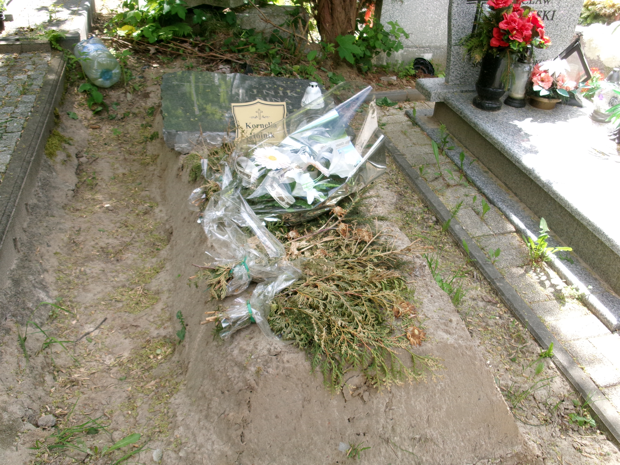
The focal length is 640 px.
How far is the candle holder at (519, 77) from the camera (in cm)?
290.5
